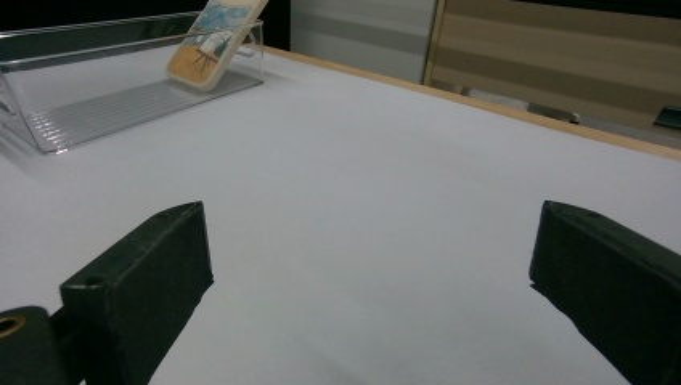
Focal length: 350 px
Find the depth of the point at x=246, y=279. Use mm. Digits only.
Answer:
194
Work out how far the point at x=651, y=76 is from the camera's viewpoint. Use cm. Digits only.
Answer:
110.8
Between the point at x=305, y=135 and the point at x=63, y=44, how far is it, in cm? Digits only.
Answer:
24.6
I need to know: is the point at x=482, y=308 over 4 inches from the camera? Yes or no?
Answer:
yes
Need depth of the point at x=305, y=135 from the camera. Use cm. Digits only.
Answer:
34.0
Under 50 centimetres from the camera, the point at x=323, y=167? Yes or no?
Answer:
yes
